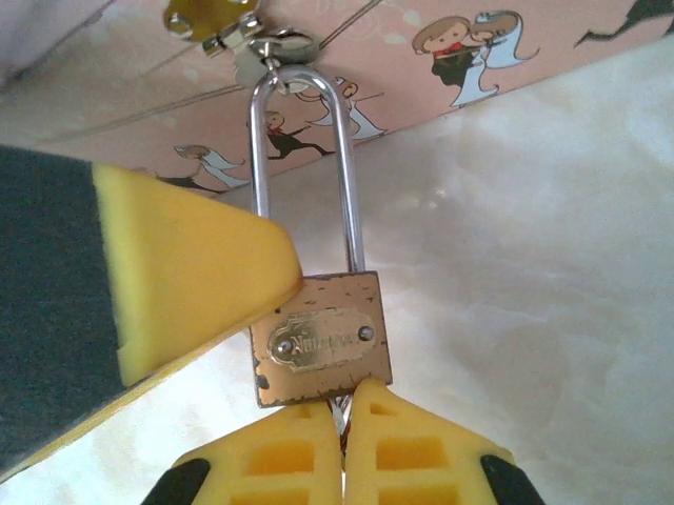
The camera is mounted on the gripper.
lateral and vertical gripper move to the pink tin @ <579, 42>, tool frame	Right by 6.4 cm, up by 7.6 cm.
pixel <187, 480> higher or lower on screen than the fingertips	Lower.
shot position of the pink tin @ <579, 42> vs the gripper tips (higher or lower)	Higher.
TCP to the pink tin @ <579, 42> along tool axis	5.3 cm.
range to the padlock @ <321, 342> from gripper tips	1.8 cm.
